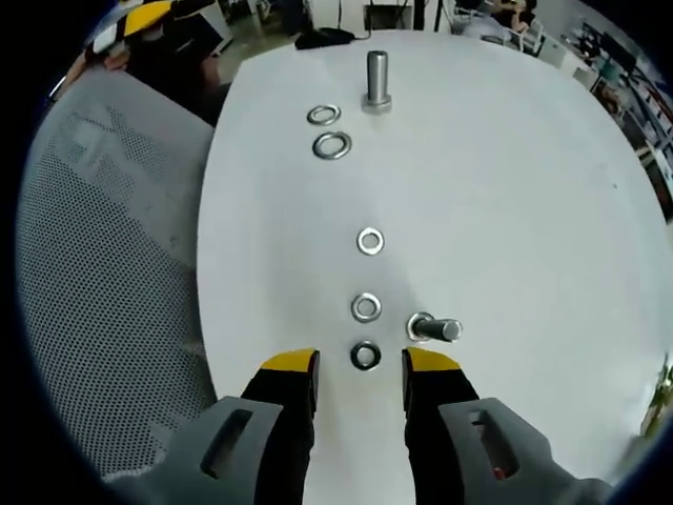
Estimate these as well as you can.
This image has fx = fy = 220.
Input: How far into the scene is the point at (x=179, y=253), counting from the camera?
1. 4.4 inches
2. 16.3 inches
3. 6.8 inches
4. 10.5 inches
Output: 3
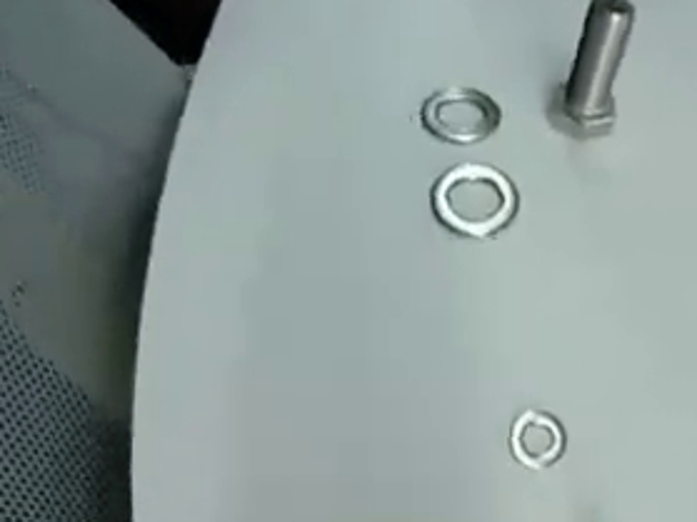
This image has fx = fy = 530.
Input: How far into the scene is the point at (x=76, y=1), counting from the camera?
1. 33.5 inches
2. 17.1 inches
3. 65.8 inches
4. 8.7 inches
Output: 4
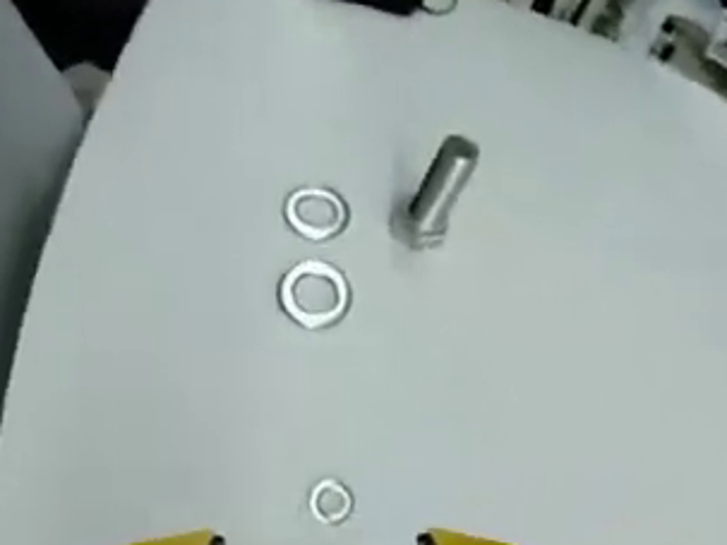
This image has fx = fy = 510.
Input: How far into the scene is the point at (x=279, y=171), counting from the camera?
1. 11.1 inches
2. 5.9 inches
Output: 1
